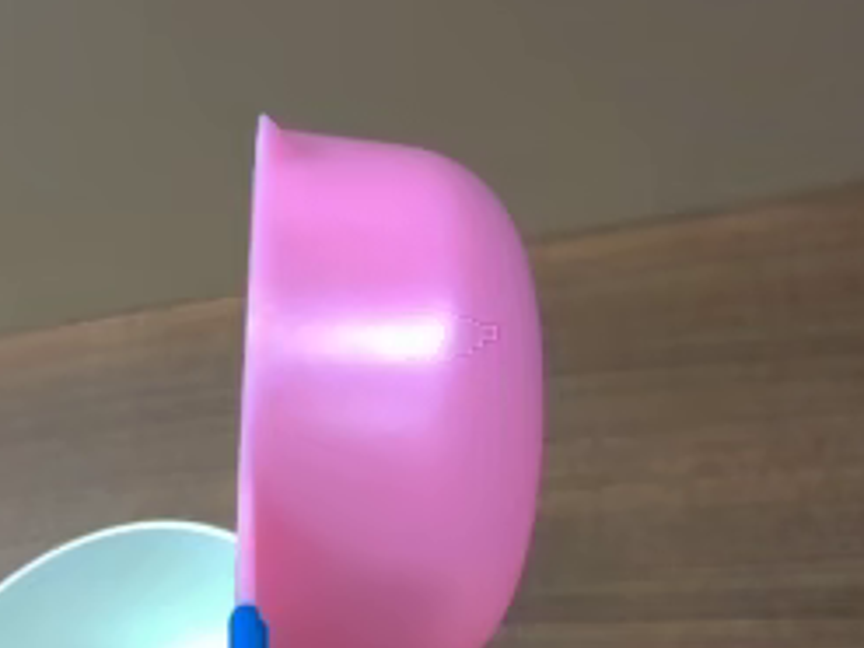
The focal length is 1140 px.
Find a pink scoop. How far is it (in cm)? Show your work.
Pixel: (390, 453)
Edges: (242, 404), (539, 420)
Span in the image = sqrt((539 - 242)^2 + (420 - 404)^2) = 297 px
Actual span ≈ 3.2 cm
Distance = focal length * actual span / span in the image = 1140 * 3.2 / 297 = 12.3 cm
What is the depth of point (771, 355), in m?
0.498
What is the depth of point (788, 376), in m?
0.488
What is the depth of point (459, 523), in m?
0.117
